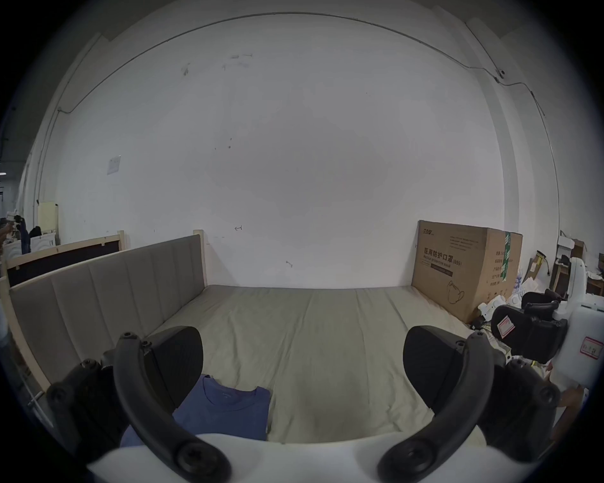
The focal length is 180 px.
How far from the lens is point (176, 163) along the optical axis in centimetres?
104.0

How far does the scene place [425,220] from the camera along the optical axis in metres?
1.146

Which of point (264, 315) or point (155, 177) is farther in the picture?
point (155, 177)

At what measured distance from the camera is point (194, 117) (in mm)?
995

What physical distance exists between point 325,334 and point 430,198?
1.196 meters

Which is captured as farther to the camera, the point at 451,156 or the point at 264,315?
the point at 451,156

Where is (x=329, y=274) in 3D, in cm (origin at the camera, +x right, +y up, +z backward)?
(18.5, -21.8, -118.2)

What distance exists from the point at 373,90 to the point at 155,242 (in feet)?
6.651

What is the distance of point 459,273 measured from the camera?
734 millimetres

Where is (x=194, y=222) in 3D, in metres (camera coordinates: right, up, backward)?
(-0.735, 0.129, -1.106)

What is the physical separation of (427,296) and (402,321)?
1.468 feet

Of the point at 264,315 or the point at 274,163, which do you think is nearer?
the point at 264,315

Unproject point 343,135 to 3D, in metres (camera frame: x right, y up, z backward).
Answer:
(0.277, 0.701, -1.053)

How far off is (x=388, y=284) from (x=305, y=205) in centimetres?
81.9

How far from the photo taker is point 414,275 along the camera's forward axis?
3.910 feet

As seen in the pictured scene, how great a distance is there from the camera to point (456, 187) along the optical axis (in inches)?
42.86

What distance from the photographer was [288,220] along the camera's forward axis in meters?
1.128

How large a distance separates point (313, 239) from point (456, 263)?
885mm

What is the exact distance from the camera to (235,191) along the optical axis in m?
1.090

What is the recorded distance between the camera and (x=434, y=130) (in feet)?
3.339

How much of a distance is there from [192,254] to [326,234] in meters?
0.837
